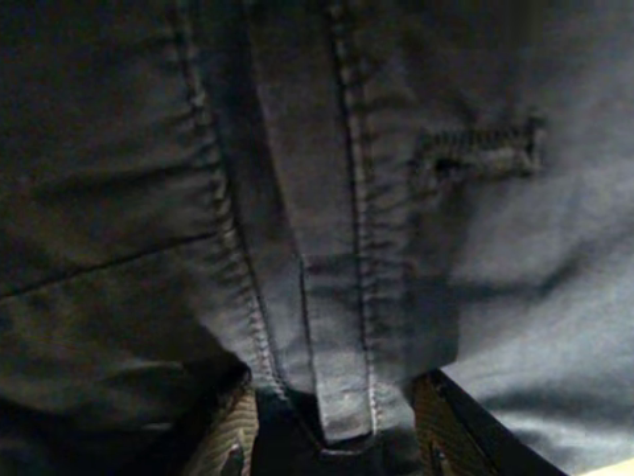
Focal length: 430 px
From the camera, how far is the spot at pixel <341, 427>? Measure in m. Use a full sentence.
The spot at pixel <341, 427> is at a depth of 0.101 m.
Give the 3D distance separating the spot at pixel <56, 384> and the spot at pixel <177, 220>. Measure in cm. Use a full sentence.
In the real scene, the spot at pixel <56, 384> and the spot at pixel <177, 220> are separated by 4.6 cm, point to point.
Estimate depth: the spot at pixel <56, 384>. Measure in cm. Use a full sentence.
The distance from the camera to the spot at pixel <56, 384> is 9.0 cm.
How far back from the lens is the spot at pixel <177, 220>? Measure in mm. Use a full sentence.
From the viewpoint of this photo, the spot at pixel <177, 220> is 77 mm away.
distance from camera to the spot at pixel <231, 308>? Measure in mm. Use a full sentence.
Seen from the camera, the spot at pixel <231, 308> lies at a depth of 85 mm.
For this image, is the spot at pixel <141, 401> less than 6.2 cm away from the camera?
nope
